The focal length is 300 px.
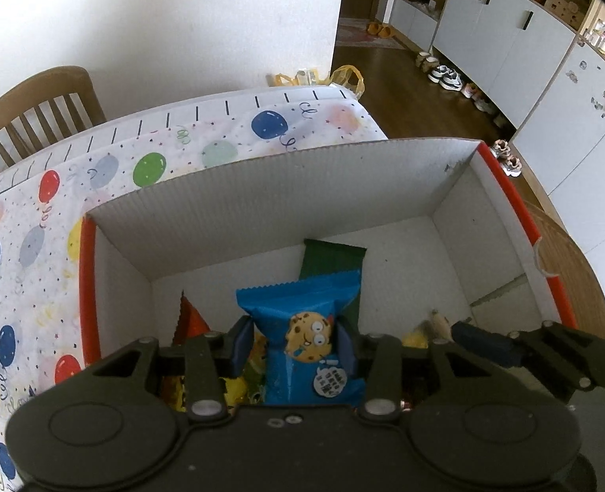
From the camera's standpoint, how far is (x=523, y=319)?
6.67 inches

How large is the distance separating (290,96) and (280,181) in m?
0.226

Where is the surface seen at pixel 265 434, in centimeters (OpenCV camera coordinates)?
(-0.7, 3.9, 5.1)

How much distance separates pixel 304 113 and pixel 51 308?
0.343 metres

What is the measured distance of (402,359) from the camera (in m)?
0.090

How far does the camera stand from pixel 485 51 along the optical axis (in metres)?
1.286

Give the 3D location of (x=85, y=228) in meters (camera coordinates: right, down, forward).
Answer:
(-0.119, -0.011, 0.130)

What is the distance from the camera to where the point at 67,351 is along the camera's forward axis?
0.188 m

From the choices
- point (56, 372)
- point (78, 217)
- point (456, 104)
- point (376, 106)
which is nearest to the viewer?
point (56, 372)

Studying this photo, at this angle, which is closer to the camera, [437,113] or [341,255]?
[341,255]

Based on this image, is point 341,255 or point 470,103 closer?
point 341,255

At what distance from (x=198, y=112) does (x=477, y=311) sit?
1.221 ft

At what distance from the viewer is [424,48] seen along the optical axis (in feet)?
5.955

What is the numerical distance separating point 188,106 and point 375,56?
2.071 metres

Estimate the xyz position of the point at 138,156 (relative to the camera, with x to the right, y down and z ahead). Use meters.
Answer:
(-0.184, -0.102, 0.284)

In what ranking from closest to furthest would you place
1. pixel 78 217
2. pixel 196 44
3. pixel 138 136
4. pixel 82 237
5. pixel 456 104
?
pixel 82 237, pixel 78 217, pixel 138 136, pixel 196 44, pixel 456 104

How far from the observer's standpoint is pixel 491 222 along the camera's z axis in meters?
0.193

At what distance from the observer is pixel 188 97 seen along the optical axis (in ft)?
3.063

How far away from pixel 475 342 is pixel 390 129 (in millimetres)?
1484

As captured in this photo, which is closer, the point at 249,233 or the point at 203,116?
the point at 249,233

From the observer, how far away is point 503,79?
1.259 meters

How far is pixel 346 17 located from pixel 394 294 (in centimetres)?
282.3

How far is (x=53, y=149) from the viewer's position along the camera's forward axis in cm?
28.8
